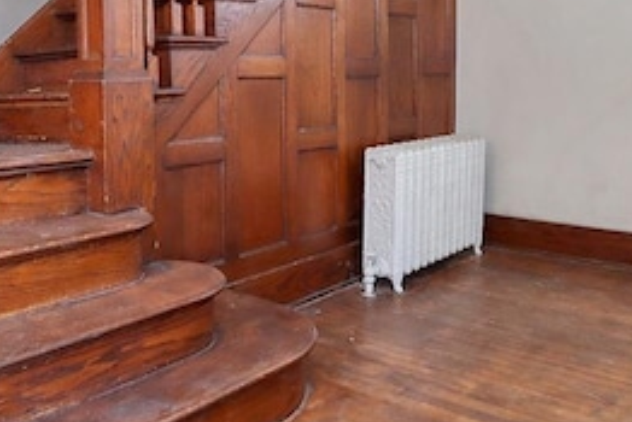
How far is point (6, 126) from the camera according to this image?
108 inches

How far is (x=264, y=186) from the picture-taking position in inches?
124

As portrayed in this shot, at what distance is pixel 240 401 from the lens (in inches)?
81.5

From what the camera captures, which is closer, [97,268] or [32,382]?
[32,382]

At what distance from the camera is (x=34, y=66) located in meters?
3.14

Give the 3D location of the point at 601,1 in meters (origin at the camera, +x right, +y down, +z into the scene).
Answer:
(1.48, -1.09, 3.68)

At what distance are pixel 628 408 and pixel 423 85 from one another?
2.18m

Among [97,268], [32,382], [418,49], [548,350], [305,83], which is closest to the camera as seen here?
[32,382]

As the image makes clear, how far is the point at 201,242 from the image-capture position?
2.89m

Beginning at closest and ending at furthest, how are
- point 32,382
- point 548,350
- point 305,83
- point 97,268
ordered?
1. point 32,382
2. point 97,268
3. point 548,350
4. point 305,83

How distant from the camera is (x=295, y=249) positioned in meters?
3.35

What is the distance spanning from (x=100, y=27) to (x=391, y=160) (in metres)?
1.57

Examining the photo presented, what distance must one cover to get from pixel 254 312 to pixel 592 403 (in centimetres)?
110

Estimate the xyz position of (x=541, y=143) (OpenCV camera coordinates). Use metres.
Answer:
(1.23, -0.38, 4.00)

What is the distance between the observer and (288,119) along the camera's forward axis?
3.22 metres

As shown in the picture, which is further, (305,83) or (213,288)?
(305,83)

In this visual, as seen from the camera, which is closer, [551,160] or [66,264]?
[66,264]

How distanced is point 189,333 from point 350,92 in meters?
1.76

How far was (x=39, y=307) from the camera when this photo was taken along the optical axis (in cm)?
199

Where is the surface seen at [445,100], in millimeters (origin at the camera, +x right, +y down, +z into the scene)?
(751, -659, 4227)

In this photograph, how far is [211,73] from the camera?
2818mm

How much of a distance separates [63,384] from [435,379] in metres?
1.21

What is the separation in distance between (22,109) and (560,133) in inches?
107
